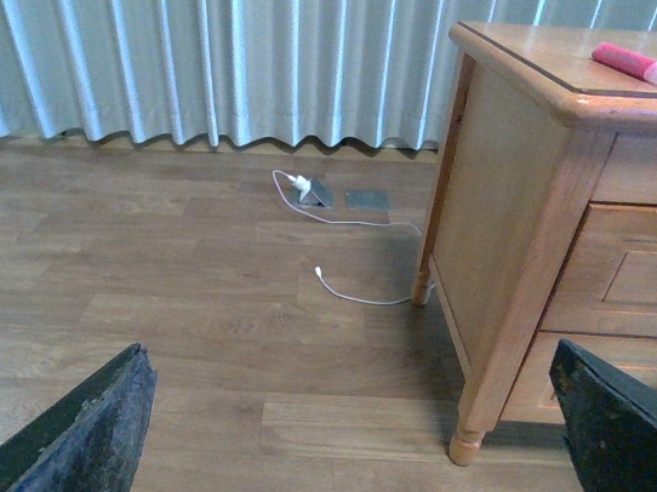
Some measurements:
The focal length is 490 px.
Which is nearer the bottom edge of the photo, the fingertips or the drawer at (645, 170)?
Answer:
The fingertips.
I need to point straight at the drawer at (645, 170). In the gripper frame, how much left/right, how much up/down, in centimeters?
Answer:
28.8 centimeters to the right and 6.4 centimeters down.
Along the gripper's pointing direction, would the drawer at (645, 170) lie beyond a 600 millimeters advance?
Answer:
No.
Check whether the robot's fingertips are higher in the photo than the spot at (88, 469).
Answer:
Yes.
